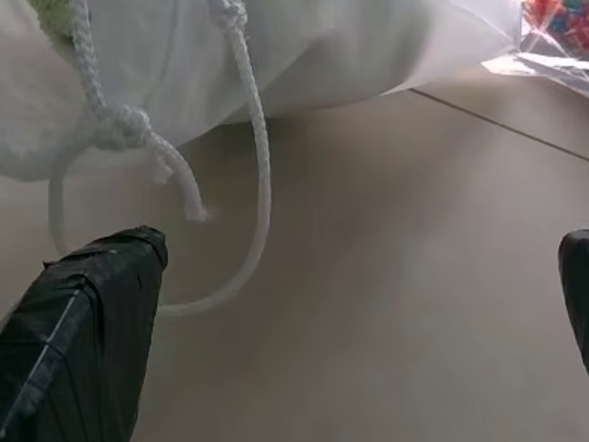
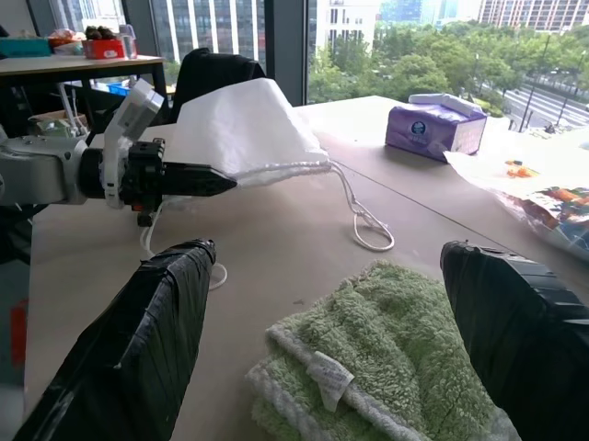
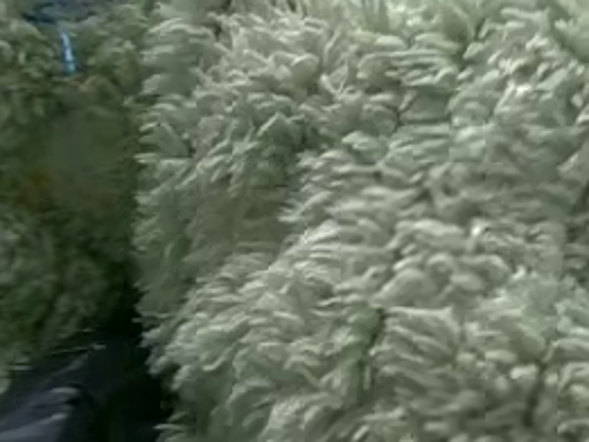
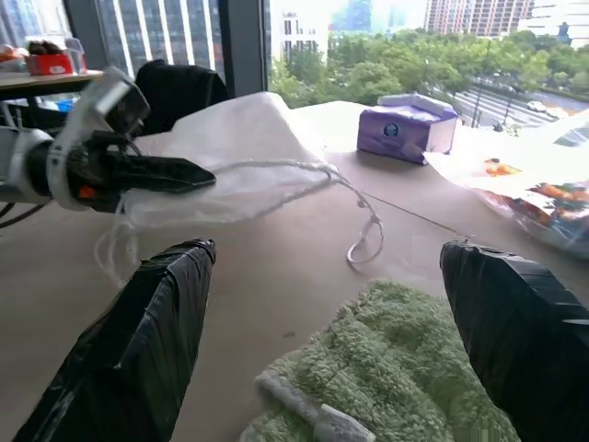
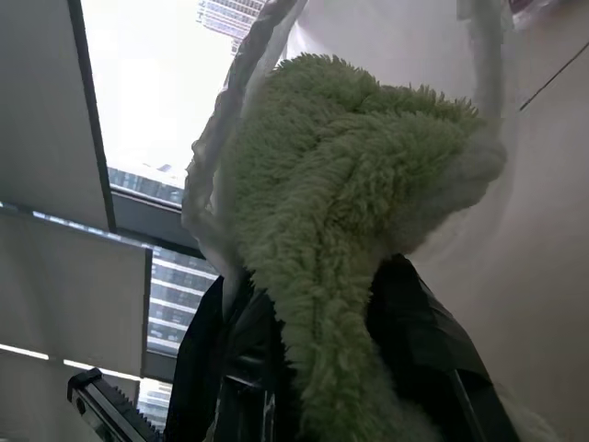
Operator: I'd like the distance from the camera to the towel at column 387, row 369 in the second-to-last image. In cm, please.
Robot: 16.3
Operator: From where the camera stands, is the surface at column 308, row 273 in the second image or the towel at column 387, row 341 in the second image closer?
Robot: towel at column 387, row 341 in the second image
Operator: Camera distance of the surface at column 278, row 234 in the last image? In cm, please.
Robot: 6.4
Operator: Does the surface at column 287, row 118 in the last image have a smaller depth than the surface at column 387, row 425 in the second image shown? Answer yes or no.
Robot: yes
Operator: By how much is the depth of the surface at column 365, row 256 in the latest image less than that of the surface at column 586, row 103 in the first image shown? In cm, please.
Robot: 21.9
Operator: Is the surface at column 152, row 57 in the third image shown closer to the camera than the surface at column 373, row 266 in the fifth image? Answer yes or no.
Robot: no
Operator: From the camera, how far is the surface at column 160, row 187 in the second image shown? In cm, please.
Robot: 32.6
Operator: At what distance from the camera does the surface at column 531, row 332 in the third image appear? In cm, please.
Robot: 6.4
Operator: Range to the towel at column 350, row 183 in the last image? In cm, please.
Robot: 6.4
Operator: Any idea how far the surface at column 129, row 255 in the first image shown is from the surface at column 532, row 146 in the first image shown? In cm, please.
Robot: 22.0
